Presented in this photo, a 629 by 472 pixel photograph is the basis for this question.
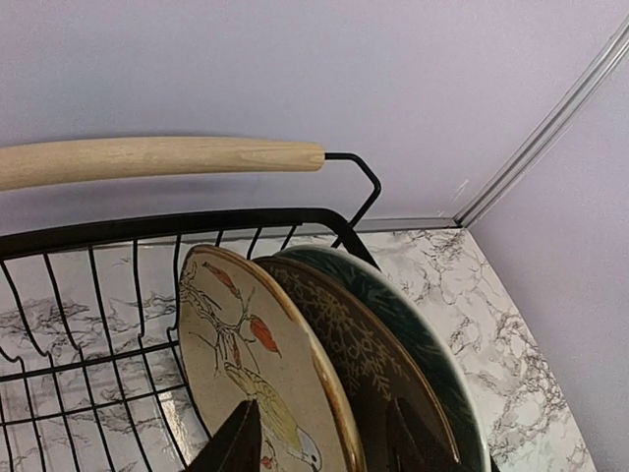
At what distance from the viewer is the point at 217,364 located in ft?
0.61

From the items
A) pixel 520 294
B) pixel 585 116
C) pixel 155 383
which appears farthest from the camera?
pixel 520 294

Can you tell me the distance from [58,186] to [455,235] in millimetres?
637

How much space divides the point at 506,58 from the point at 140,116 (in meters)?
0.43

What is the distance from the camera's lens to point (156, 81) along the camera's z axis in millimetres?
223

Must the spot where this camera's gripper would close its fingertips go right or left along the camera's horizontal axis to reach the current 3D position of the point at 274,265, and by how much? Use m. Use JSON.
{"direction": "left", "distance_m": 0.024}

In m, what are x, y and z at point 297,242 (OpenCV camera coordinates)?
(-0.029, -0.001, 0.418)

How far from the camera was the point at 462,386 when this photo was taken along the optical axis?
0.11 m

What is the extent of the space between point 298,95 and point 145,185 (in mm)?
174

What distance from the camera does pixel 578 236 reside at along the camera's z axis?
493mm

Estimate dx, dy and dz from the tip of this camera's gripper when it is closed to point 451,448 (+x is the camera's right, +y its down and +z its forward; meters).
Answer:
(0.046, 0.021, 0.004)

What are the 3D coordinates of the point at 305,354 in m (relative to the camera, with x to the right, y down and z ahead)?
(-0.005, 0.038, 0.110)

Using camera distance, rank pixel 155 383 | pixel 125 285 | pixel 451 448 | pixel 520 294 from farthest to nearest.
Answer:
pixel 520 294
pixel 125 285
pixel 155 383
pixel 451 448

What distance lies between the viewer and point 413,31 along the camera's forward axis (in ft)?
0.91

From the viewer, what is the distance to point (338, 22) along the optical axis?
24.5 centimetres

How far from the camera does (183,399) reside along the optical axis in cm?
24.5

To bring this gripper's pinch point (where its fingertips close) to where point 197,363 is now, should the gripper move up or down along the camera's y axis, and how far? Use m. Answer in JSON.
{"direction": "down", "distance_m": 0.033}

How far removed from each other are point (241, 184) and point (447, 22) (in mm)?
287

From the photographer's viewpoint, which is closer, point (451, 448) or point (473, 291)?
point (451, 448)

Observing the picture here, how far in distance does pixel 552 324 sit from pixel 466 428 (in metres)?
0.60

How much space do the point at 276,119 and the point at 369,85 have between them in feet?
0.34

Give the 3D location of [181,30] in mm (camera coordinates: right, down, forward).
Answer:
(-104, -159, 199)

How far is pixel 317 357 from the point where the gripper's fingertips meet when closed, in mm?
20

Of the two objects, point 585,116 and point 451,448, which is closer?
point 451,448

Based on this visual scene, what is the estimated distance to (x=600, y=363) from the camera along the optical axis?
1.442 ft

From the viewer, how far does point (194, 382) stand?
23.0cm
